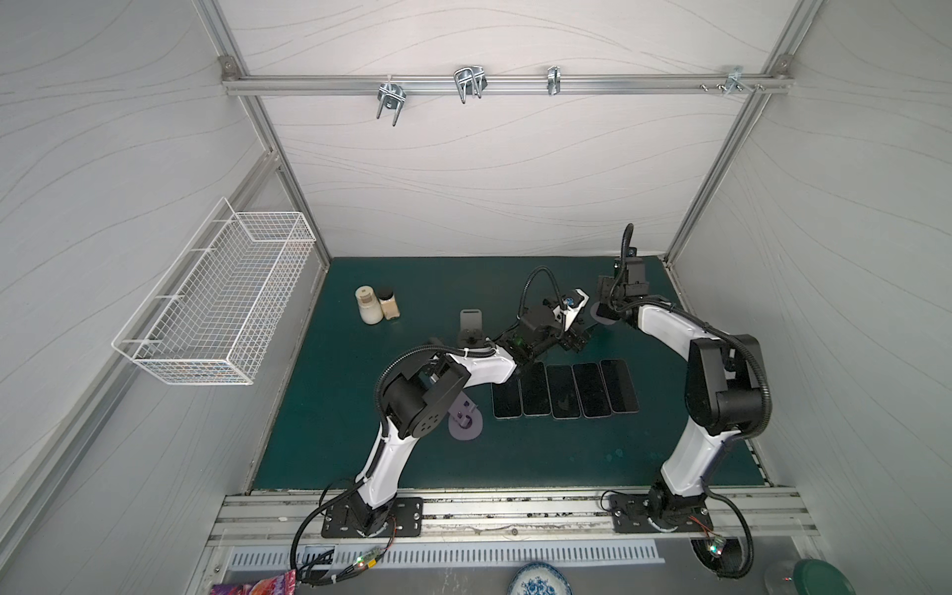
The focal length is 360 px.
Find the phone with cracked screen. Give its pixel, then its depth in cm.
(589, 379), 94.6 cm
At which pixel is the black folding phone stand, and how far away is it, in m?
(531, 322), 0.721 m
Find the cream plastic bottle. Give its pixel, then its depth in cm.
(371, 312), 105.1 cm
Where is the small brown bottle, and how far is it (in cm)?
(387, 299), 101.3 cm
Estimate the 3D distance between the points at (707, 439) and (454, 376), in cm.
39.1
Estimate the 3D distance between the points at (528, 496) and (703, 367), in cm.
48.2
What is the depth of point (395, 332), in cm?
107.6
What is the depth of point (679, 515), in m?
0.688
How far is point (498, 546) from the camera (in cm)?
72.6
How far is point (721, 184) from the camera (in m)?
1.028
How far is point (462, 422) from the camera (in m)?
0.821
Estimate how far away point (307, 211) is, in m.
1.097
